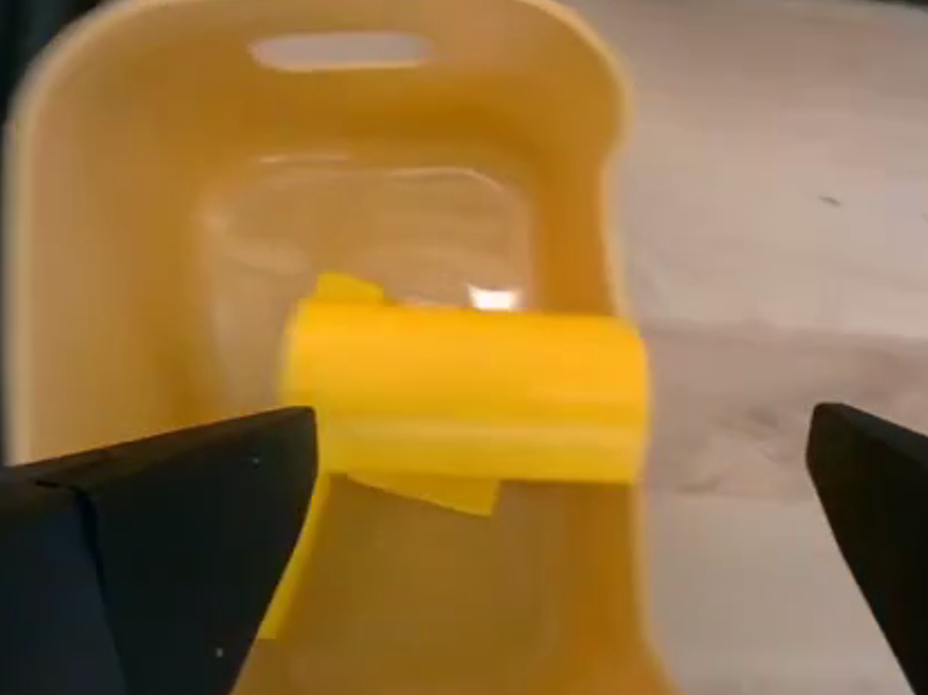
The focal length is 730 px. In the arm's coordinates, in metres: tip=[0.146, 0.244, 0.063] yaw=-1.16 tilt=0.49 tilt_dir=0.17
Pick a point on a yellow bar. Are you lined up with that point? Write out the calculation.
Yellow bar: pixel (462, 397)
Where the gripper would land: (534, 435)
Gap right in the image ≈ -0.012 m
Gap up in the image ≈ 0.007 m
Image right, in the arm's axes = (cos(yaw), sin(yaw)) = (cos(-1.16), sin(-1.16)) = (0.399, -0.917)
Image up, in the arm's axes = (-sin(yaw), cos(yaw)) = (0.917, 0.399)
Move = gap right × image right + gap up × image up = -0.012 × (0.399, -0.917) + 0.007 × (0.917, 0.399) = (0.002, 0.014) m
Target = tip + move = (0.146, 0.244) + (0.002, 0.014) = (0.148, 0.258) m
Length of the move = √(0.002² + 0.014²) = 0.014 m
Lined up (within 0.02 m)? 0.014 < 0.02, so yes
